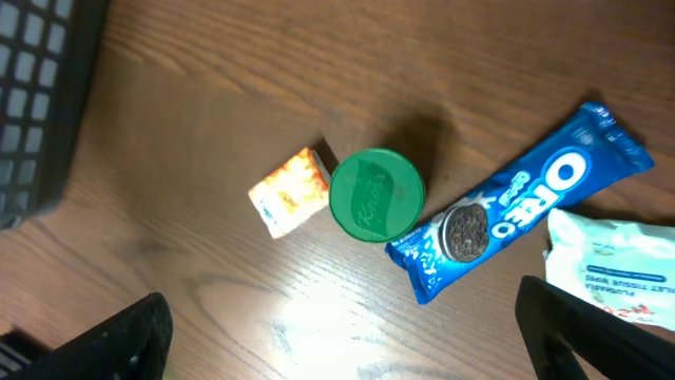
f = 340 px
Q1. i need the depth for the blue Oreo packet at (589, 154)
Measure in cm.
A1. 25 cm

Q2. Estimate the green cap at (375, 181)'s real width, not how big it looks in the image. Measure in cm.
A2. 6 cm

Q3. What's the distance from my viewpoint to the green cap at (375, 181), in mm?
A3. 234 mm

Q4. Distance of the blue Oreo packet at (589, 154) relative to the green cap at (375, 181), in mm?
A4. 159 mm

